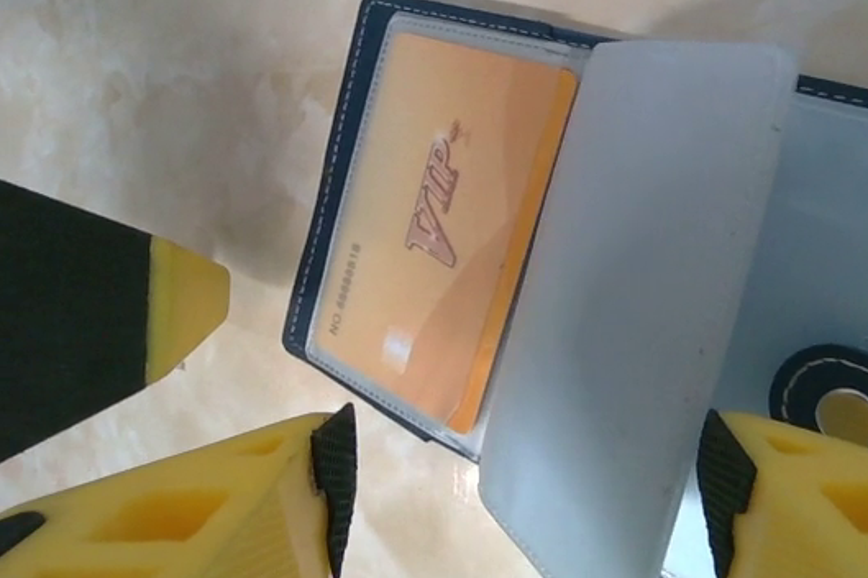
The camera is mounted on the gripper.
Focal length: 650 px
Prompt: hmm, the orange-yellow credit card near (442, 211)... left of my hand or right?
Response: left

Prompt: What forward advance puts the fingertips level with the orange-yellow credit card near (442, 211)? Roughly is fine. Spell it out.
Response: three inches

